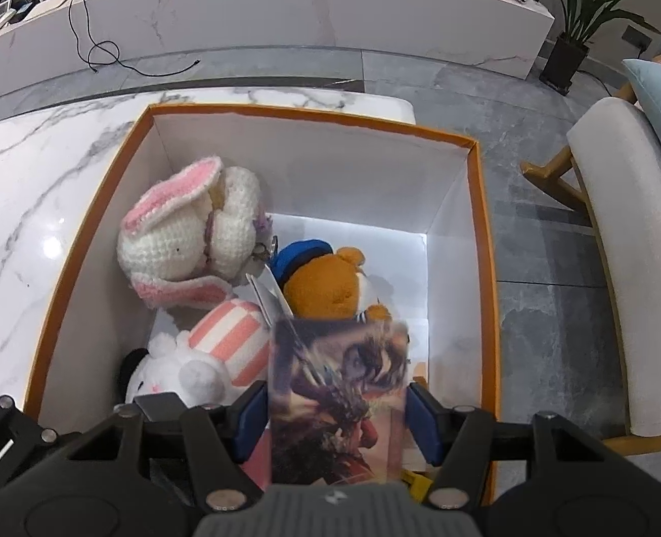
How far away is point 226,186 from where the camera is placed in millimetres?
241

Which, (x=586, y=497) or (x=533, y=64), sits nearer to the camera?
(x=586, y=497)

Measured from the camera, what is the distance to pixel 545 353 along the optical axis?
696 millimetres

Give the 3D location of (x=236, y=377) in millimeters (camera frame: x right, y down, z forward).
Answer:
(-52, 59, 197)

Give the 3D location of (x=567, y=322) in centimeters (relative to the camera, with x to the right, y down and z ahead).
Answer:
(53.3, 11.0, 73.1)

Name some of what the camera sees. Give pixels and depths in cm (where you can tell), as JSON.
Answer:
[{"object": "marble table", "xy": [6, 202]}, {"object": "white armchair", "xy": [649, 288], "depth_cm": 39.8}, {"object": "long white bench", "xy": [294, 5], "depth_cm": 98.4}, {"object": "potted plant", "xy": [577, 14]}, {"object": "crochet bunny", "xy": [188, 242], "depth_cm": 21.0}, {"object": "blue cap", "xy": [298, 256], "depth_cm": 24.2}]

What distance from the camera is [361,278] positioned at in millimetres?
226

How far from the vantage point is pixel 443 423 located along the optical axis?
0.302 ft

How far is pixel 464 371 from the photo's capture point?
187 millimetres

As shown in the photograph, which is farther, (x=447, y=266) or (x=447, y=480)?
(x=447, y=266)

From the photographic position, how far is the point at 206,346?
0.659 feet

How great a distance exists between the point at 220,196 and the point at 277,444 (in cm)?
17.1

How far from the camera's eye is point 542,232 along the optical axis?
83.7cm

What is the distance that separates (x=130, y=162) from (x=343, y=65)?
41.90 inches

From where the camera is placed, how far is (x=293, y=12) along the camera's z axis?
100.7 centimetres

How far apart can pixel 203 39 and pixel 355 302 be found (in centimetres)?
125.9

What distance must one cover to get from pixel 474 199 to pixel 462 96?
3.423ft

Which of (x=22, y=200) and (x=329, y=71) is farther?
(x=329, y=71)
